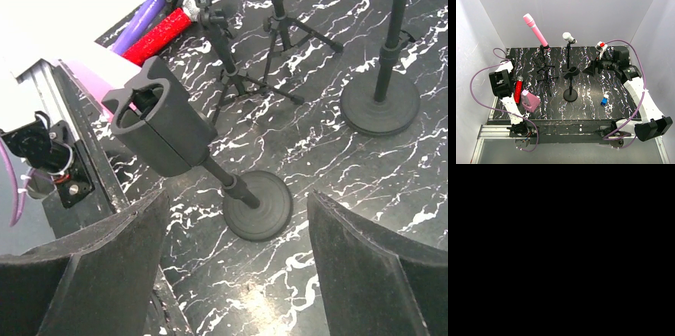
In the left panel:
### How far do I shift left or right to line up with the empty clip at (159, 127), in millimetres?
Should be 39 millimetres to the left.

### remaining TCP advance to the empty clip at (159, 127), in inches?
Approximately 1.1 inches.

